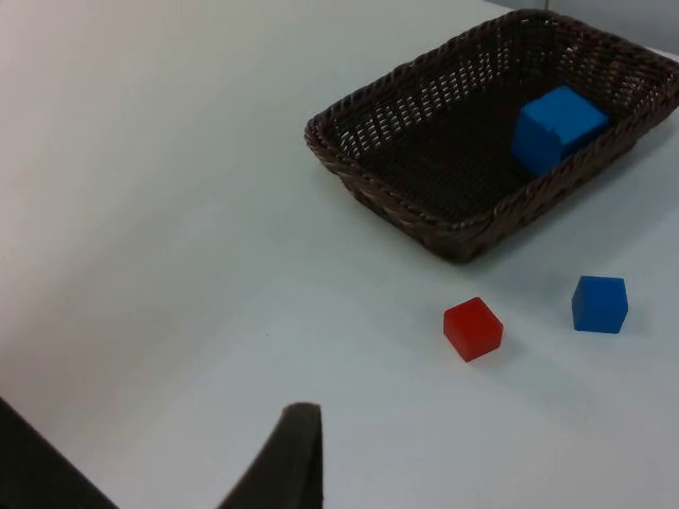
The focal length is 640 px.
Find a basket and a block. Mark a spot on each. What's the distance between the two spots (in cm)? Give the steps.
Basket: pixel (393, 195), depth ≈ 47.1 cm
Block: pixel (557, 127), depth ≈ 50.8 cm
Difference in the image plane ≈ 14.3 cm
Depth difference = 50.8 − 47.1 = 3.7 cm
Total distance = √(difference in the image plane² + depth difference²) = √(14.3² + 3.7²) = 14.8 cm
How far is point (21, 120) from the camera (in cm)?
67.8
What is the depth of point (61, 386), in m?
0.462
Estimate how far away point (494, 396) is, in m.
0.434
